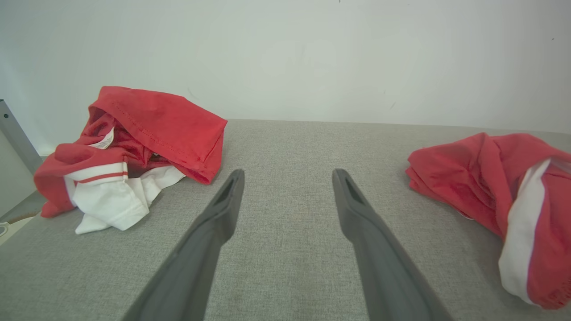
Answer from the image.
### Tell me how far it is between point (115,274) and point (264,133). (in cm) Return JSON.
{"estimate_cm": 29.5}

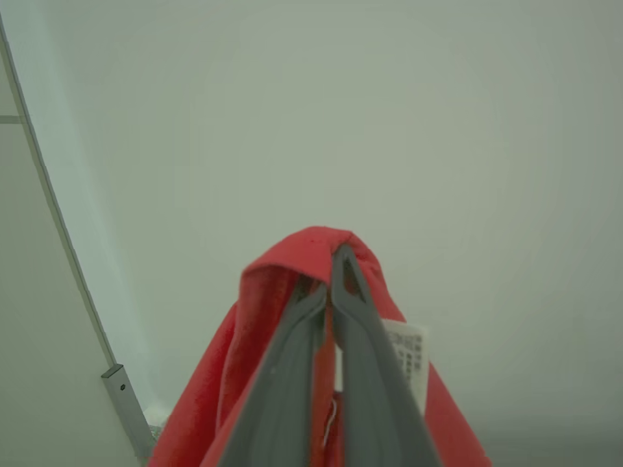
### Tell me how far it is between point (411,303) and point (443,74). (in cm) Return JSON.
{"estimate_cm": 34.1}

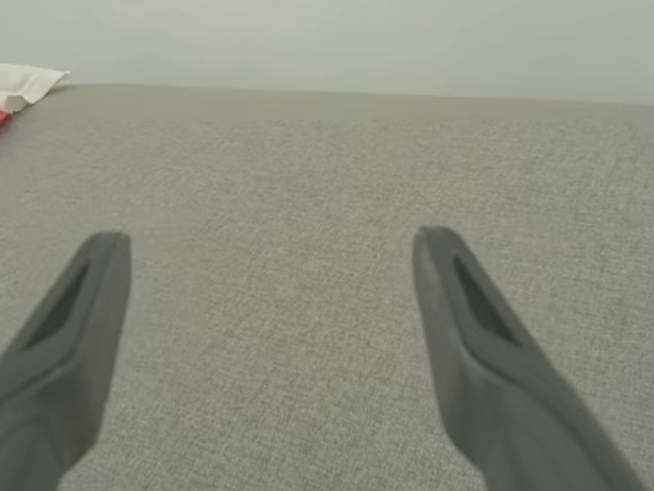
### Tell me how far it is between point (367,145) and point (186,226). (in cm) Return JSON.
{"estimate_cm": 11.1}

